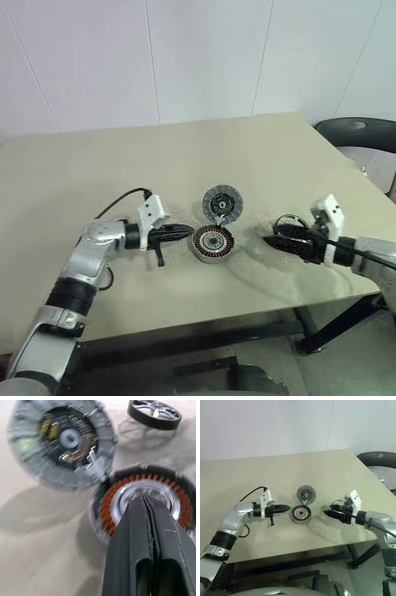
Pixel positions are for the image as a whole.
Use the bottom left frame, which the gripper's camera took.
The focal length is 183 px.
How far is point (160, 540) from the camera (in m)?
0.063
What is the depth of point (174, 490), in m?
0.165
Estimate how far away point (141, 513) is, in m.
0.078
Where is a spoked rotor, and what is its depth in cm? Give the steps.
Pixel: (154, 413)
Opposite edges: (128, 406), (179, 421)
Apparent size = sqrt((179 - 128)^2 + (421 - 406)^2) = 53 px
Actual size ≈ 7.9 cm
Distance = focal length * actual size / apparent size = 183 * 7.9 / 53 = 27.3 cm
